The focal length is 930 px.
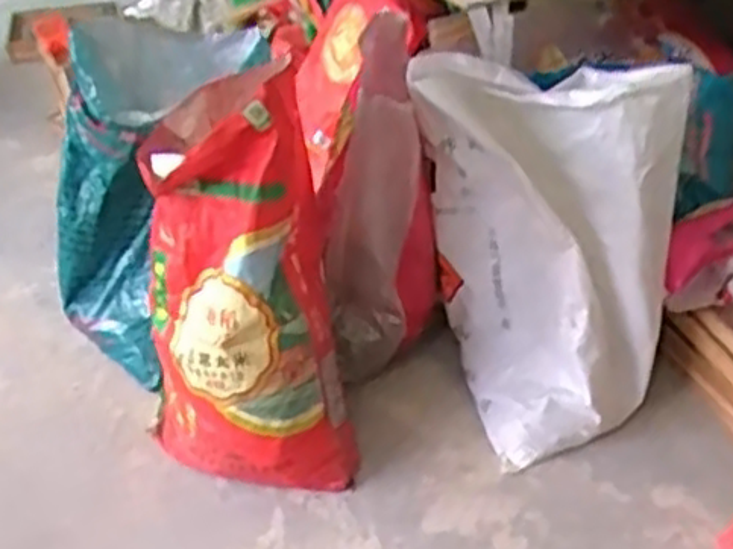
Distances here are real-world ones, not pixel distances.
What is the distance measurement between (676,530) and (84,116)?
1.185 meters

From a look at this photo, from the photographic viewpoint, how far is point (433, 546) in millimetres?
1403

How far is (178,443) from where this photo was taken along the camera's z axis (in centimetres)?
155.5

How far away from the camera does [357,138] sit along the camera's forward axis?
4.717 feet

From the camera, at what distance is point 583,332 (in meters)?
1.501

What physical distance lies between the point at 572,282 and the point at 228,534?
0.687m

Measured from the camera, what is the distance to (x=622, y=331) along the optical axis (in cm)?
155.0

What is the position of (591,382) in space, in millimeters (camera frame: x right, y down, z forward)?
(377, 182, 1562)

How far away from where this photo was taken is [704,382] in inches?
63.77

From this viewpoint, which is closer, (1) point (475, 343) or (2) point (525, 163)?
(2) point (525, 163)

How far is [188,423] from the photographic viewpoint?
1484mm

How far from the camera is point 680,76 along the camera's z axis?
1.324 metres

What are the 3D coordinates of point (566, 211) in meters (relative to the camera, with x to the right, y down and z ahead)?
(0.318, -0.100, 1.478)

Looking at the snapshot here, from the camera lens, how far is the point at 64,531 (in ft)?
4.981

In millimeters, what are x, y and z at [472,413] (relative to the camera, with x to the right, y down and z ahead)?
(188, 246, 1646)

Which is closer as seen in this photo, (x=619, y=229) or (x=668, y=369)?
(x=619, y=229)

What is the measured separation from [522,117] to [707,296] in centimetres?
48.5

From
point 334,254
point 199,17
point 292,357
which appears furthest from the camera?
point 199,17

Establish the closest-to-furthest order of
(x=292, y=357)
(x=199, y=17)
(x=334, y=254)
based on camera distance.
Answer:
(x=292, y=357) → (x=334, y=254) → (x=199, y=17)

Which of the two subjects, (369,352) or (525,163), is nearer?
(525,163)

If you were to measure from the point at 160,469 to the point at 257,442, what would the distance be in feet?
0.802

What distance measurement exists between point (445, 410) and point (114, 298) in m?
0.647

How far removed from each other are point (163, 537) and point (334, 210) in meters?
0.596
